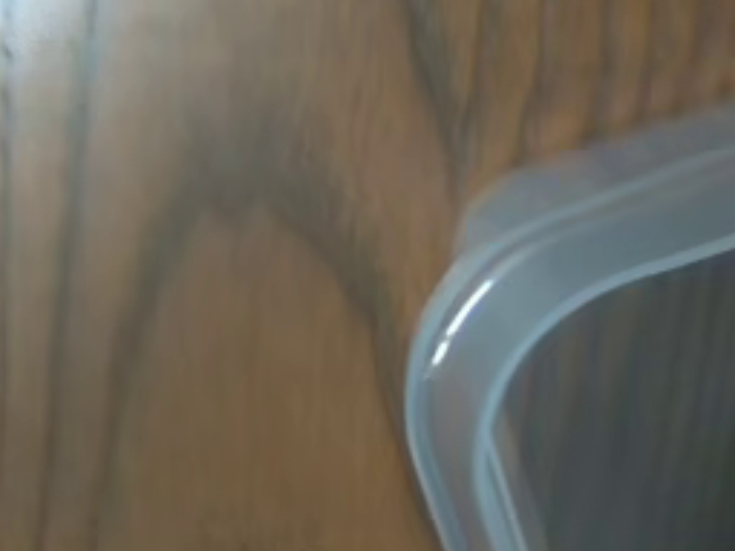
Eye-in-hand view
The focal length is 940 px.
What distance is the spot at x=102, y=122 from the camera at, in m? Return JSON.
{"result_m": 0.181}

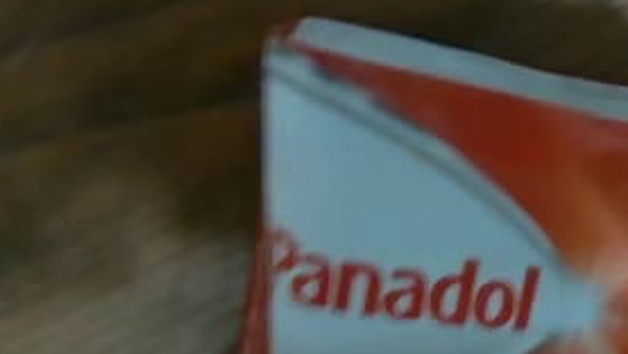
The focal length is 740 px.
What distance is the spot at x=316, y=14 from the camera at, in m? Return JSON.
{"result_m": 0.121}

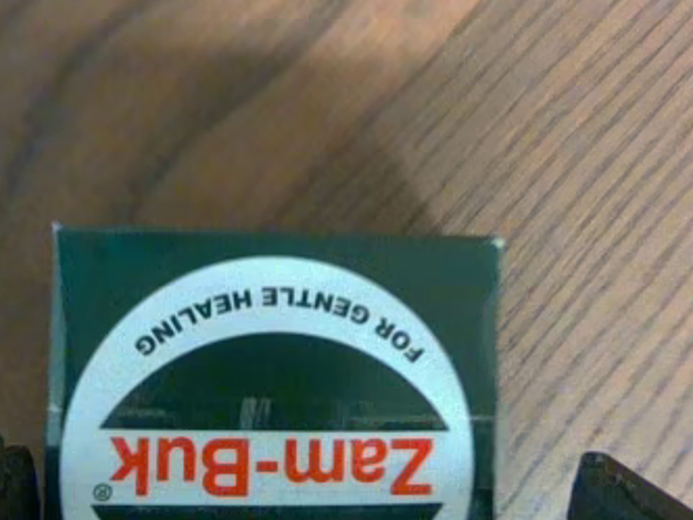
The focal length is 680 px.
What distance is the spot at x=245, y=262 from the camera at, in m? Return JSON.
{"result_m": 0.079}

